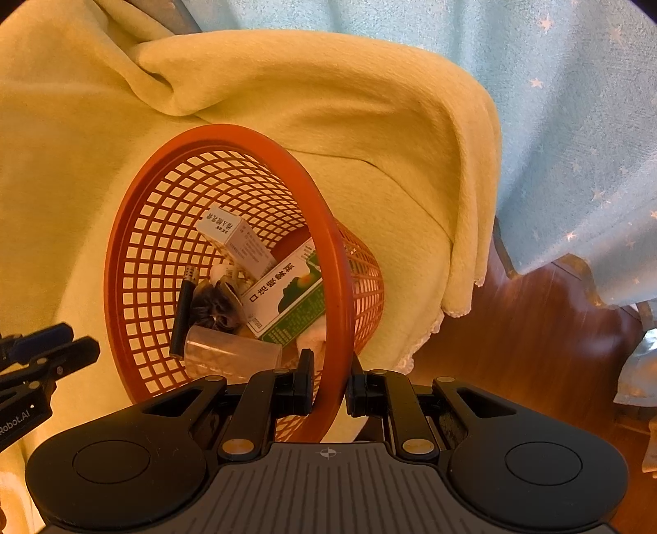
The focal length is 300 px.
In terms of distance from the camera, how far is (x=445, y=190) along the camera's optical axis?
0.246 metres

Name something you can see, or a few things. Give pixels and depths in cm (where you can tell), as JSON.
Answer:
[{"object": "orange basket", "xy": [123, 263], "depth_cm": 17.6}, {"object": "clear cup", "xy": [230, 357]}]

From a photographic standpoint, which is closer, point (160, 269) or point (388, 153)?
point (160, 269)

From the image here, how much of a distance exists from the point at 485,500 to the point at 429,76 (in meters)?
0.219

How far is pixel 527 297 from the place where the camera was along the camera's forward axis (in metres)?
0.568

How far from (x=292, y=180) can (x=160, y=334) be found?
157mm

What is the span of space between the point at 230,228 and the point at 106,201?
0.350 m

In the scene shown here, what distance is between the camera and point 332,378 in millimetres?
100

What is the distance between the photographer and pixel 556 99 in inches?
8.30

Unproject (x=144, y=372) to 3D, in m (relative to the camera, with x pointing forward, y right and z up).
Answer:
(0.173, -0.119, -0.059)

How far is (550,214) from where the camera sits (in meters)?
0.322

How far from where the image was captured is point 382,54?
167 mm

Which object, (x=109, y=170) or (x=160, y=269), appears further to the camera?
(x=109, y=170)

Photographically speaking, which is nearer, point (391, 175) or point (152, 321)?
point (152, 321)

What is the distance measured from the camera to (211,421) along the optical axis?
0.227 ft

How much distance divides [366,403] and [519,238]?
0.470 m

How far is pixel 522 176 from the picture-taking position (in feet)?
1.157

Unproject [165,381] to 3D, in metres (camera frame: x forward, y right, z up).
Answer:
(0.180, -0.107, -0.067)
